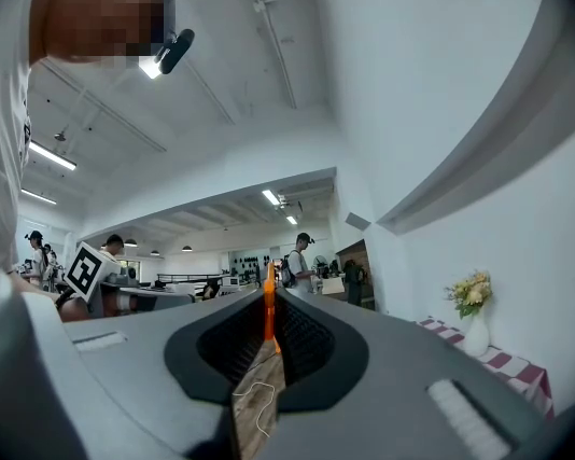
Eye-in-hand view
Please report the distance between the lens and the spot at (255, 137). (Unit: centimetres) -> The depth of the spot at (255, 137) is 189.6 cm.
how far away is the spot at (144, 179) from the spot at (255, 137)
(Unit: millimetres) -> Going straight from the spot at (255, 137) to the spot at (144, 179) covers 2344 mm.
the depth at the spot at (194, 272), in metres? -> Relative to the camera, the spot at (194, 272) sits at a depth of 4.840 m.
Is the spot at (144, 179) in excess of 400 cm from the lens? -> No.
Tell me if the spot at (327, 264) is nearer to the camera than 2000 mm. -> No.
